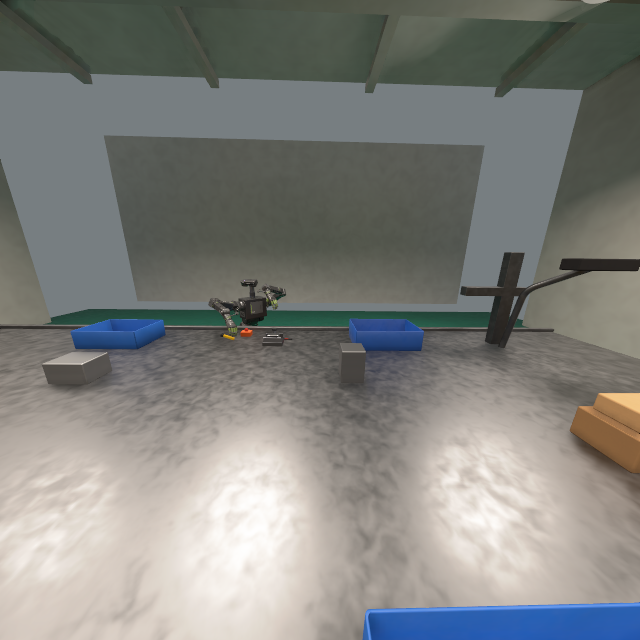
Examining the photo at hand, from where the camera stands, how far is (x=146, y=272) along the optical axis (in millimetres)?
8070

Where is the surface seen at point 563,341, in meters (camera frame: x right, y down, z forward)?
(2.426, 0.214, 2.242)

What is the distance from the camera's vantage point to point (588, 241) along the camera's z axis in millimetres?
4483

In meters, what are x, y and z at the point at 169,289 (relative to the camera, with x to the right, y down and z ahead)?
(-5.514, -1.117, 8.246)

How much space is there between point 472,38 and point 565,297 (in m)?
5.094

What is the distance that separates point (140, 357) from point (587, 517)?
249.7 cm

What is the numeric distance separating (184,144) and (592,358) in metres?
10.168

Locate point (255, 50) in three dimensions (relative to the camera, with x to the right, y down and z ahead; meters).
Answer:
(-1.091, -4.558, 3.807)

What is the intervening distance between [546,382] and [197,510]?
6.676 feet

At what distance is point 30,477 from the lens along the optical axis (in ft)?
2.634

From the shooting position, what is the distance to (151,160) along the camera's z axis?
7162 millimetres

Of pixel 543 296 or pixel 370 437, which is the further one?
pixel 543 296

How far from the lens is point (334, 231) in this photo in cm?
784.2

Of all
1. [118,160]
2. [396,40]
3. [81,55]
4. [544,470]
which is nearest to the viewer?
[544,470]

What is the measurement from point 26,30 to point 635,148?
32.178 ft

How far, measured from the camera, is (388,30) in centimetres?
321.8

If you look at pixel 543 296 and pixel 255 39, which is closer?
pixel 255 39

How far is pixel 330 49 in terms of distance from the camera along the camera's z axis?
148.41 inches

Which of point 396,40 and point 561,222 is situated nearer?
point 396,40

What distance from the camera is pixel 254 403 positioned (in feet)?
4.023

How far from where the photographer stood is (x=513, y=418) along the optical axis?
113.7cm

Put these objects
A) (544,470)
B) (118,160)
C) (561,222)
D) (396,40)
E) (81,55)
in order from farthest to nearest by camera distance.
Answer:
1. (118,160)
2. (561,222)
3. (81,55)
4. (396,40)
5. (544,470)

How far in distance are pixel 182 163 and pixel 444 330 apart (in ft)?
29.674
